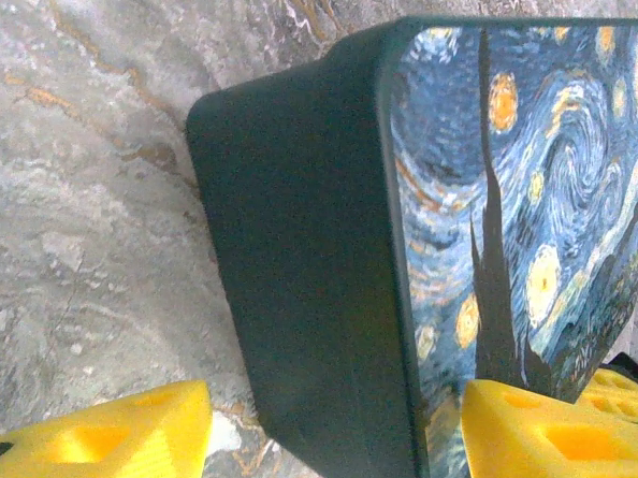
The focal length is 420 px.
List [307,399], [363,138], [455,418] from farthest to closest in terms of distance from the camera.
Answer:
1. [307,399]
2. [455,418]
3. [363,138]

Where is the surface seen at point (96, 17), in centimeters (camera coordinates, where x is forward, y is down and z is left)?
(10.1, -5.3, 5.3)

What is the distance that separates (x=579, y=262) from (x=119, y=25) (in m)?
0.15

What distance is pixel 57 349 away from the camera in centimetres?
10.4

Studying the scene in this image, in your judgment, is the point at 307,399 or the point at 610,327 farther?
the point at 610,327

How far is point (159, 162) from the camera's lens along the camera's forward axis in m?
0.11

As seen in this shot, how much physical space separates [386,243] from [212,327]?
7.9 centimetres

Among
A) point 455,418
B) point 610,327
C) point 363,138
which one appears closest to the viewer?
point 363,138

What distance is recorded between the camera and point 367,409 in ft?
0.30

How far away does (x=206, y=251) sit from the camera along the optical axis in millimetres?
126

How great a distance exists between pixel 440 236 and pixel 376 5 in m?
0.12

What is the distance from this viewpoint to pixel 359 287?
8.1 cm

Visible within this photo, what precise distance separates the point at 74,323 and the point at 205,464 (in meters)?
0.07

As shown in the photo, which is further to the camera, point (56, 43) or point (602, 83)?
point (602, 83)

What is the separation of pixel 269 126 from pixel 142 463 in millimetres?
68

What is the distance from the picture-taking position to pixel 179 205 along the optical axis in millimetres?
119

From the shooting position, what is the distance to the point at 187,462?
0.08 meters

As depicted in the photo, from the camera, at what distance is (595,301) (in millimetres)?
151

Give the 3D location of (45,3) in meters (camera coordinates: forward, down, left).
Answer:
(0.094, -0.052, 0.061)

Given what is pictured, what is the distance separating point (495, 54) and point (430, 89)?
22 millimetres

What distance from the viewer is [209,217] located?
12.2 cm

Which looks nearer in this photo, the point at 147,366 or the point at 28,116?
the point at 28,116

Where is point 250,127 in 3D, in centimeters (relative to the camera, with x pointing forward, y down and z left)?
(9.8, -2.6, 1.6)
